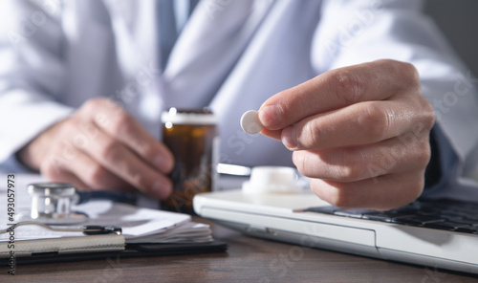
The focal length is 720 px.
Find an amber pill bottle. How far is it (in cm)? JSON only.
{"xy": [190, 154], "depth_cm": 63.2}
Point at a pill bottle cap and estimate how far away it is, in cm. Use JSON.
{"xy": [271, 181], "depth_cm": 57.5}
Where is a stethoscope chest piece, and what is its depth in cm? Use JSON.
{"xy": [53, 205], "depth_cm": 49.3}
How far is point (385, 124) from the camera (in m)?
0.437
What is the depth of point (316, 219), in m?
0.467
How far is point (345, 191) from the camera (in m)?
0.457
